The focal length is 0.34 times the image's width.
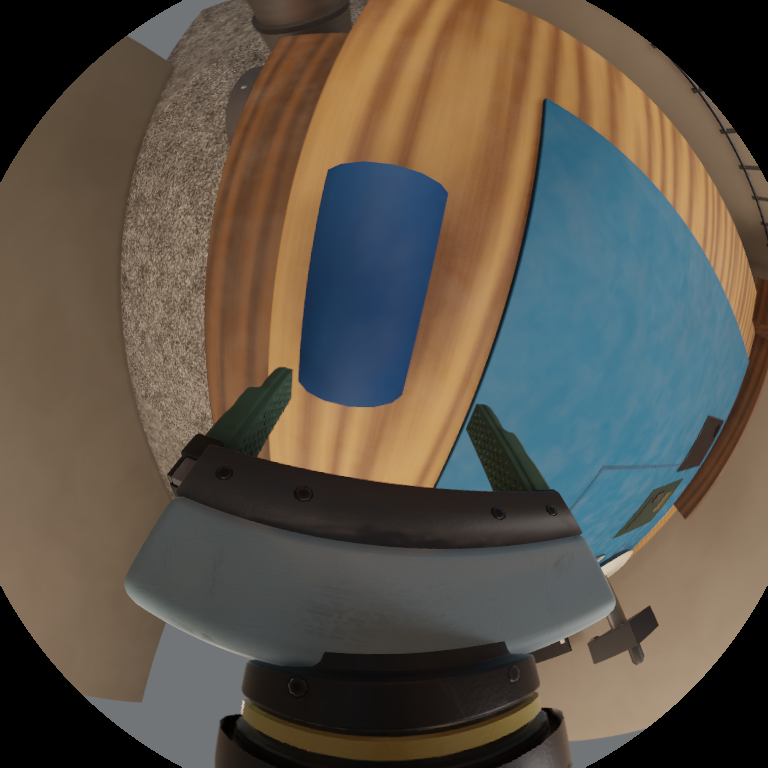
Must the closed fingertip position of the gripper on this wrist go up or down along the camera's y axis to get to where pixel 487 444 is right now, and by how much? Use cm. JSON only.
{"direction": "down", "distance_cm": 2.2}

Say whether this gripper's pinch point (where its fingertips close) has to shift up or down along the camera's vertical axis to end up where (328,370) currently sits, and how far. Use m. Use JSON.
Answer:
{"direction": "up", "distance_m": 0.018}

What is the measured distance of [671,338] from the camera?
20.5 centimetres

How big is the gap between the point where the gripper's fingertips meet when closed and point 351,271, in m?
0.075

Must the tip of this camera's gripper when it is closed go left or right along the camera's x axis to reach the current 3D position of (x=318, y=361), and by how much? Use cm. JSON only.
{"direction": "left", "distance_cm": 3.9}

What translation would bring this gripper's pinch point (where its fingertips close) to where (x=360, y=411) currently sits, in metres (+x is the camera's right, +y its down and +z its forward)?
(-0.023, 0.017, 0.100)

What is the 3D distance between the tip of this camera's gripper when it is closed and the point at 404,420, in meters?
0.110

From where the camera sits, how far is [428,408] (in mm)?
252

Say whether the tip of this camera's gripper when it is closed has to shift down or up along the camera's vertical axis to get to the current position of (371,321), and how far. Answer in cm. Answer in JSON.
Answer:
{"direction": "up", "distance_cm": 4.4}

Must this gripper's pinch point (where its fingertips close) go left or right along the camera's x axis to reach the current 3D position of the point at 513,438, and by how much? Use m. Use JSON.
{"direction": "right", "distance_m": 0.066}

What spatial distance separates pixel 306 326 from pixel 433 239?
92 millimetres

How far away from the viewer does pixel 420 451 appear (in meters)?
0.275

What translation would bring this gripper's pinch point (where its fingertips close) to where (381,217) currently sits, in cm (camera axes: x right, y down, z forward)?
(-0.2, -9.3, -4.0)

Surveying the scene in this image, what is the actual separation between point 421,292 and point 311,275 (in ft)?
0.215

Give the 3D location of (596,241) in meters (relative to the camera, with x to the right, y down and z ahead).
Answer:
(0.207, -0.139, 0.167)

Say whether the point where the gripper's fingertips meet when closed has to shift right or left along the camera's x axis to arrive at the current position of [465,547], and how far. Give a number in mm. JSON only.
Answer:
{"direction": "right", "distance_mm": 18}

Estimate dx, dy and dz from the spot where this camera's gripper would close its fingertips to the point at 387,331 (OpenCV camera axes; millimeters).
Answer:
(1, -39, -10)

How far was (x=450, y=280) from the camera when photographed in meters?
0.200

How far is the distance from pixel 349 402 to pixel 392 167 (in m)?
0.135

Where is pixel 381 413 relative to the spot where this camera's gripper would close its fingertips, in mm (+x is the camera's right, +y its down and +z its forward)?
(-3, 19, 101)
